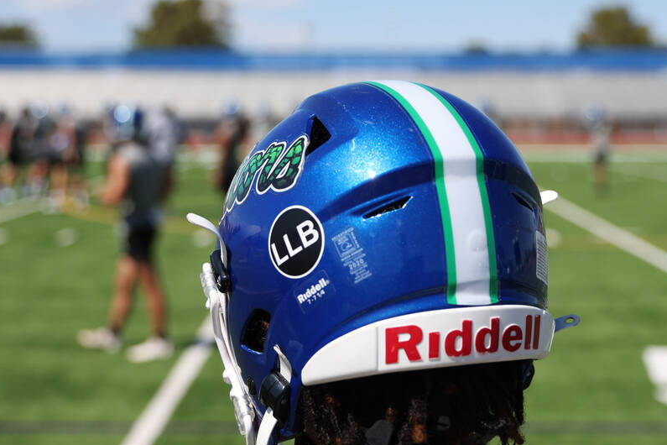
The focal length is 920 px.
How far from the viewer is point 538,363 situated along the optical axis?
757 cm

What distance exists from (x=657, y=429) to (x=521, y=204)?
16.2ft

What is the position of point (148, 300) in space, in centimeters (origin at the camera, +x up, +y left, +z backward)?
(-67, 159, -785)

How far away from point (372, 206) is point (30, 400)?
227 inches

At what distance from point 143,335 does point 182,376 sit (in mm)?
1538

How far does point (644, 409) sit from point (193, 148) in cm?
3376

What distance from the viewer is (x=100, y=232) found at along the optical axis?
15728 mm

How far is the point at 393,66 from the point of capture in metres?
60.7

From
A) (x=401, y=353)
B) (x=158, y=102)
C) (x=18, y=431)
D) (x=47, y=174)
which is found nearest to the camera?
(x=401, y=353)

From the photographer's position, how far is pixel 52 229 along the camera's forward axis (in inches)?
625

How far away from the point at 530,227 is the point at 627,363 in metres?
6.42

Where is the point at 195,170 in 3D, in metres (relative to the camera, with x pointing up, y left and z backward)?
(1.76, 4.64, -30.96)

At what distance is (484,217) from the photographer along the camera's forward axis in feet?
4.84

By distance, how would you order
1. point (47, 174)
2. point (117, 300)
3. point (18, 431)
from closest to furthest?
point (18, 431), point (117, 300), point (47, 174)

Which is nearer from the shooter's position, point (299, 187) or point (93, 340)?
point (299, 187)

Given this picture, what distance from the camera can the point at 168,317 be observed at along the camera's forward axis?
9.45 meters

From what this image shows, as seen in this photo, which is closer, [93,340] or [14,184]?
[93,340]

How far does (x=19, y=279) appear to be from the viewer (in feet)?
37.2

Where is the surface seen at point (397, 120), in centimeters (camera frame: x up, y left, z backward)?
(17, -11, -152)

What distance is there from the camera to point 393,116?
1529mm

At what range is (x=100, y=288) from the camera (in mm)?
10827

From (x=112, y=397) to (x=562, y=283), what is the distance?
245 inches

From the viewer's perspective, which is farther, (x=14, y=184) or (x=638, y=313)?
(x=14, y=184)
